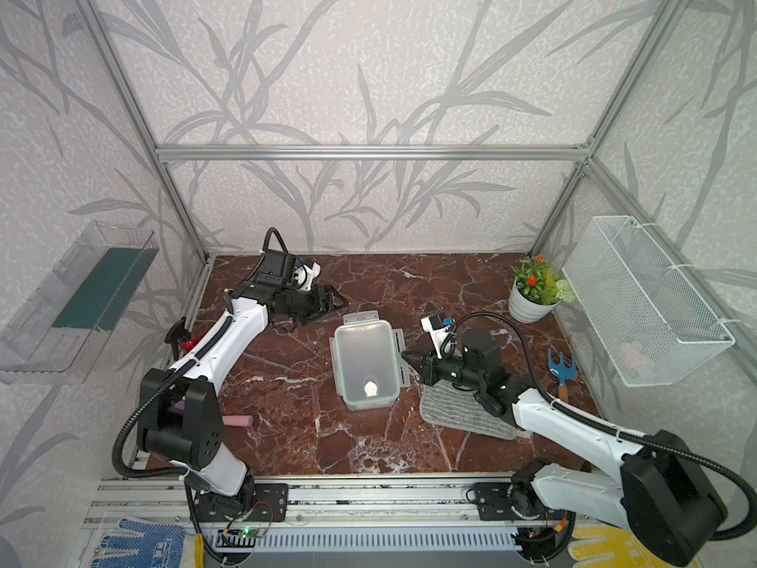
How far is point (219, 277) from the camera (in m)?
1.171
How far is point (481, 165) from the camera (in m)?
1.026
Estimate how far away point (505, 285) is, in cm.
114.6
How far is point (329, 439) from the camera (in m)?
0.839
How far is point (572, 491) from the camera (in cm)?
56.0
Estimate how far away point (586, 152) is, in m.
0.950
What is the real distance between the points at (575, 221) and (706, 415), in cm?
58.6
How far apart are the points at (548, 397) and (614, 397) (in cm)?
49.5
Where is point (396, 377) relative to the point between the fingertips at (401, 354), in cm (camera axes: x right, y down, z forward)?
-1.3, 5.6, 0.6
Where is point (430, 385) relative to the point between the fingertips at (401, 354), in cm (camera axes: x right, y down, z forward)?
4.7, 4.6, -9.1
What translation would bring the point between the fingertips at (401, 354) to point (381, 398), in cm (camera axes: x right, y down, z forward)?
-4.8, 10.8, 1.2
